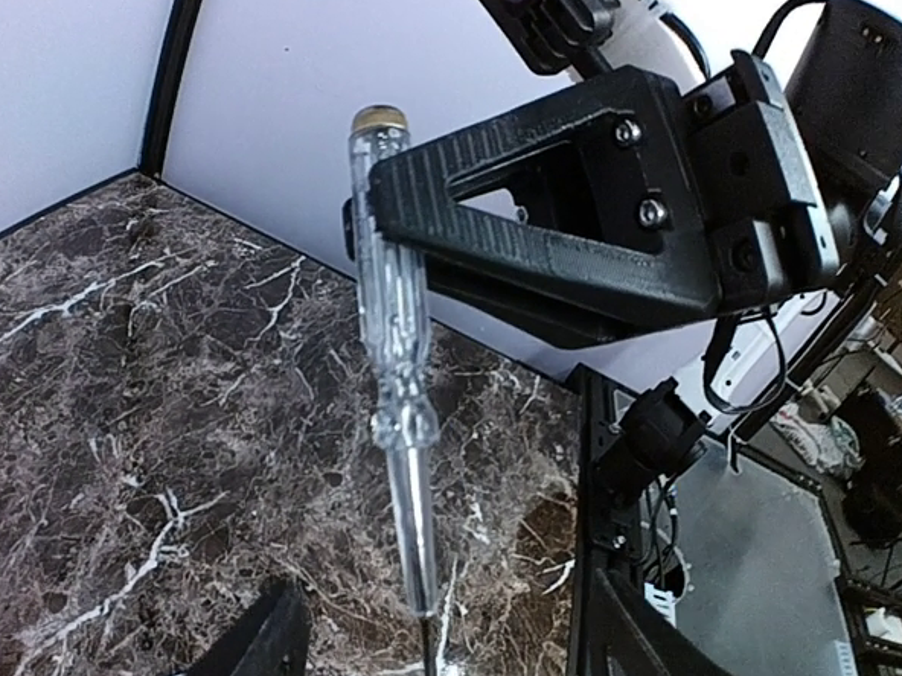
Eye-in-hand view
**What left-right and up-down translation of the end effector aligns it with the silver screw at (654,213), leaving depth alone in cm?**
right by 4.8, up by 6.5

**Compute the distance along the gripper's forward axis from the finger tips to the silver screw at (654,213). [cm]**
5.3

